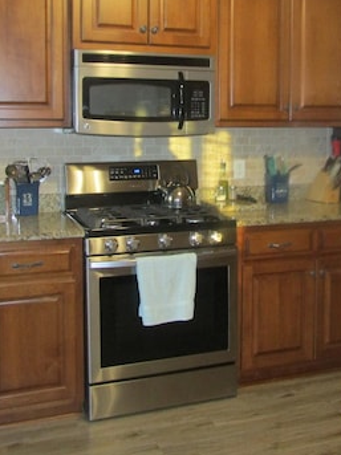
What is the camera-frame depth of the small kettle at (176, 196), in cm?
329.1
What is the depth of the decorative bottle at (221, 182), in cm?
362.3
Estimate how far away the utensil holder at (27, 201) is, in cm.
312.5
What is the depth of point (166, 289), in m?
2.842
